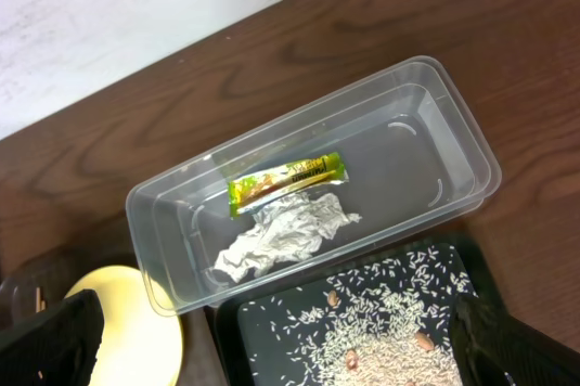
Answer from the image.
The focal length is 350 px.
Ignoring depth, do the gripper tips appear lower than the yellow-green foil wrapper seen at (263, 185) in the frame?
yes
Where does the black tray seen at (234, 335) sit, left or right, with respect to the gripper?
left
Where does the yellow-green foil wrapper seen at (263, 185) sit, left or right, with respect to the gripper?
left
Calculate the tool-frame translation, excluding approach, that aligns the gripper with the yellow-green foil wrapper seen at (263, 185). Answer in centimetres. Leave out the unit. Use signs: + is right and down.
[-1.0, 8.5]
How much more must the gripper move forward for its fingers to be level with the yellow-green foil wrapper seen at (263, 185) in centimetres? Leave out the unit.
29.0
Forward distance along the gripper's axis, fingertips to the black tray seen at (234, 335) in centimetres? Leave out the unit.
22.4
